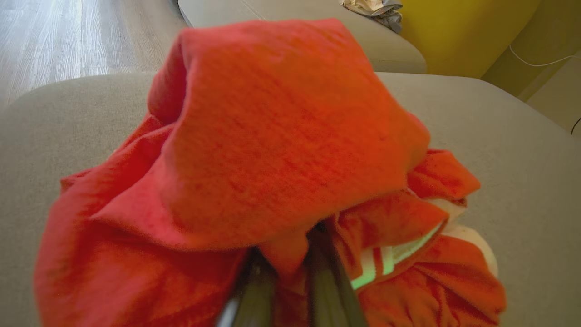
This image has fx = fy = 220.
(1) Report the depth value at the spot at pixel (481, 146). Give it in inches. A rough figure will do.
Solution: 12 in.
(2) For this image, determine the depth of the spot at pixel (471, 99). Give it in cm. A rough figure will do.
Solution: 44 cm.
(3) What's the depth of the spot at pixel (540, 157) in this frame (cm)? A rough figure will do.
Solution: 34 cm.
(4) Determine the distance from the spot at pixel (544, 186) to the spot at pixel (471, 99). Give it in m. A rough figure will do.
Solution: 0.23 m.
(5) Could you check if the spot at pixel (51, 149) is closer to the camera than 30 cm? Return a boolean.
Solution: True
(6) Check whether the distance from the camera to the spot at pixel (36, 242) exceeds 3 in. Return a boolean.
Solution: True
